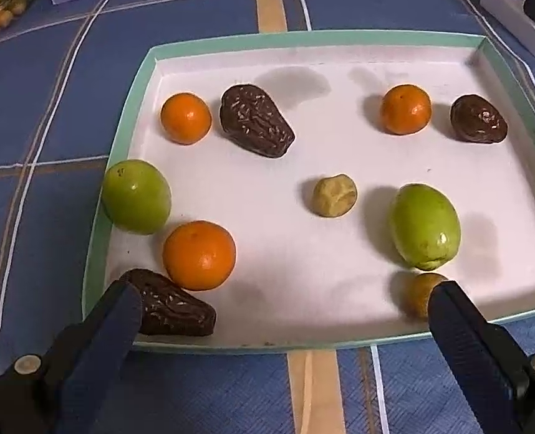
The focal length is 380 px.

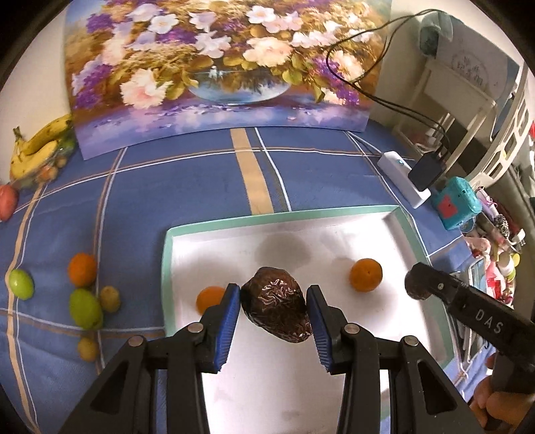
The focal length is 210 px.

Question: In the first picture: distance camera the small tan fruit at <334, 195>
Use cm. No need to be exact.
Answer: Approximately 21 centimeters.

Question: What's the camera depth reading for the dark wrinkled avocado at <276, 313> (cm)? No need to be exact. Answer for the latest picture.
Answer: Approximately 11 centimeters.

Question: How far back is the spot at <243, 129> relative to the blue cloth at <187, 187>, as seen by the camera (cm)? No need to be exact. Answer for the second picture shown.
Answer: Approximately 9 centimeters.

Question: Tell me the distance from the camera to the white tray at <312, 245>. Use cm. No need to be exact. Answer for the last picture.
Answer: Approximately 23 centimeters.

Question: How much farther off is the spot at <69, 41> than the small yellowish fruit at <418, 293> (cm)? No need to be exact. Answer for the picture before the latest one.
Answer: Approximately 17 centimeters.

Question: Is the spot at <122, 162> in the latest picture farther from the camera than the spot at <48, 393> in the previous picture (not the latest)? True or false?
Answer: True.

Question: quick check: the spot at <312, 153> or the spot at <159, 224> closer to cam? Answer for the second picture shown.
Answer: The spot at <159, 224>.

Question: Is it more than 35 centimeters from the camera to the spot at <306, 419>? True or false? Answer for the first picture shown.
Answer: False.

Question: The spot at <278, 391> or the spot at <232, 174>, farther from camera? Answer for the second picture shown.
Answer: The spot at <232, 174>.

